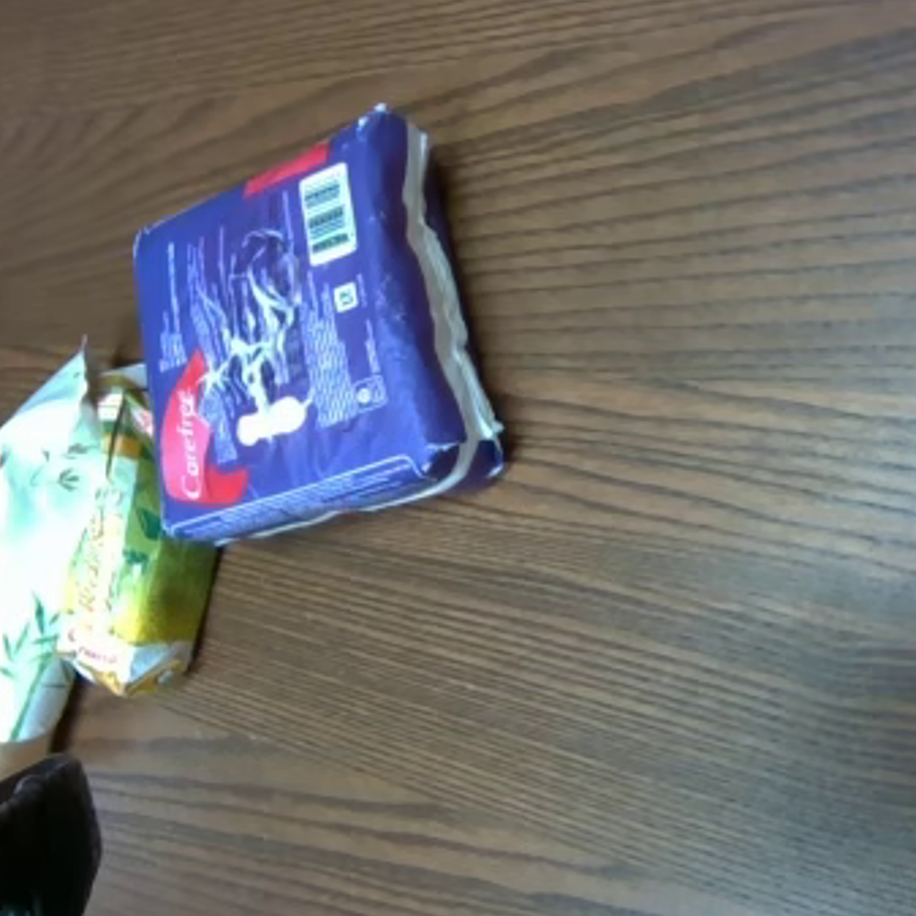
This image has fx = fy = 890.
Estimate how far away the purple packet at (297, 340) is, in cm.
31.6
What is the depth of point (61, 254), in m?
0.455
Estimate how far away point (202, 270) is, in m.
0.321
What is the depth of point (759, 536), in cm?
28.0
